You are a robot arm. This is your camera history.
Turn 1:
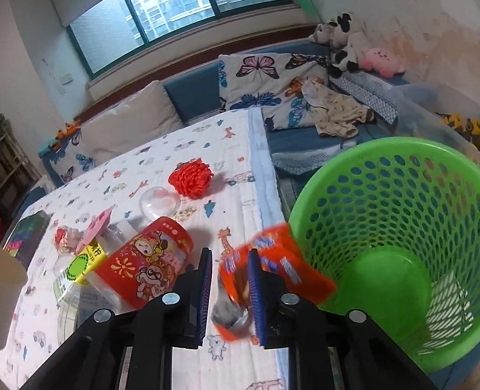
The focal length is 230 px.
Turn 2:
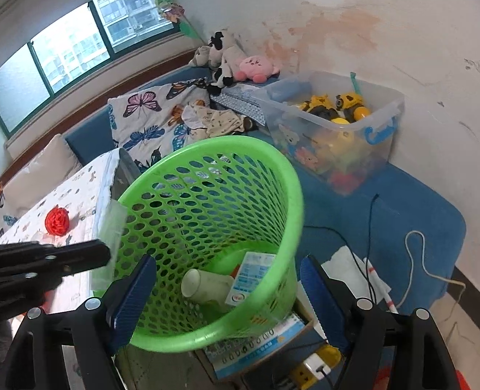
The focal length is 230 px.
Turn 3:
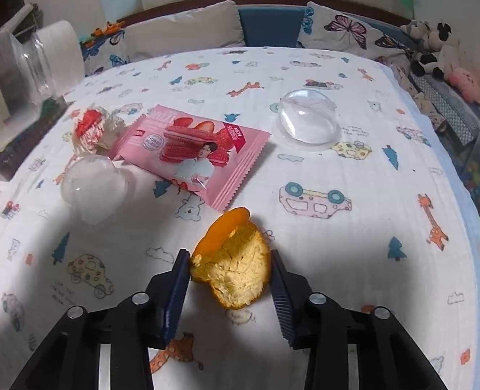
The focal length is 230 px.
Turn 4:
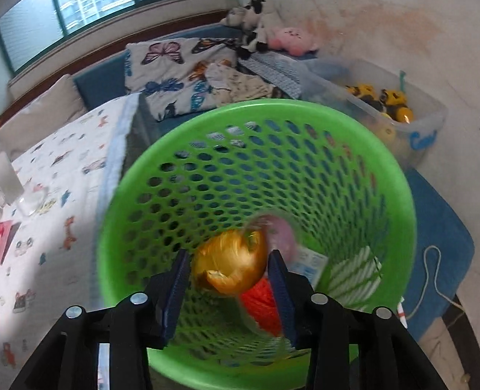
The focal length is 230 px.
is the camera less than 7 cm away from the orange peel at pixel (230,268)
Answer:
no
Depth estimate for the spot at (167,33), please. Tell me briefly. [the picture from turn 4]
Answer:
It's 111.3 cm away.
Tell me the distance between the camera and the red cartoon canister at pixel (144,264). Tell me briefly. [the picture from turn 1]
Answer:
Maybe 19.2 cm.
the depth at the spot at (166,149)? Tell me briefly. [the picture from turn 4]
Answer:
Depth: 24.1 cm.
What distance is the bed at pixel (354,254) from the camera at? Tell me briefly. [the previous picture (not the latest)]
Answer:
Roughly 12.6 cm.
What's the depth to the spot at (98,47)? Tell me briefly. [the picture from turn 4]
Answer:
Its depth is about 123.6 cm.
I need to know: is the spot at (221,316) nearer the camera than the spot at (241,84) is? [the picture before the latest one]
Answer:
yes
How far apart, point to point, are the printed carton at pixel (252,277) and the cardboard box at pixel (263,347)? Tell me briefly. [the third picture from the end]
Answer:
Around 14.2 cm, point to point.
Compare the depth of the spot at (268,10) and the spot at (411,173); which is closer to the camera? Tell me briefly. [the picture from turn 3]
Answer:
The closer one is the spot at (411,173).
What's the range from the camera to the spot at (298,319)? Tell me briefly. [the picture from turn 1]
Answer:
I'd estimate 6.7 cm.
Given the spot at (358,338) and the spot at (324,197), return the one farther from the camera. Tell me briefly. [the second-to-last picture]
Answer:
The spot at (324,197) is the farther one.
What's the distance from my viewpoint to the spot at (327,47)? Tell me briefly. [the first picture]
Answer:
Looks like 102.4 cm.
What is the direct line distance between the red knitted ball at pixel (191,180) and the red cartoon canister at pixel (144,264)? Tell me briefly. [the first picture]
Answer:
I get 14.6 cm.
